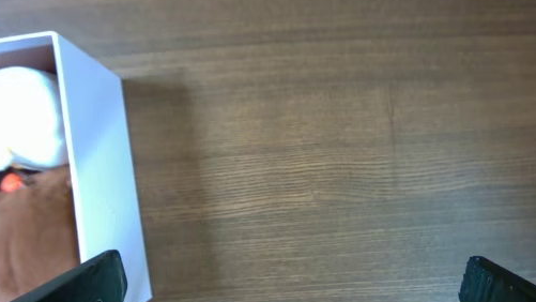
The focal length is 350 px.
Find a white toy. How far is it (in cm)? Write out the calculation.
Pixel: (11, 111)
Endpoints: (8, 68), (14, 164)
Size in the image = √((14 − 8)² + (164 − 68)²) = 96 px
True size ≈ 6.4 cm
Depth = focal length × true size ÷ size in the image = 350 × 6.4 ÷ 96 = 23.3 cm
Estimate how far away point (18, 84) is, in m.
0.225
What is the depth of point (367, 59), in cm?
32.1
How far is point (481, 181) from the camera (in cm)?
30.9
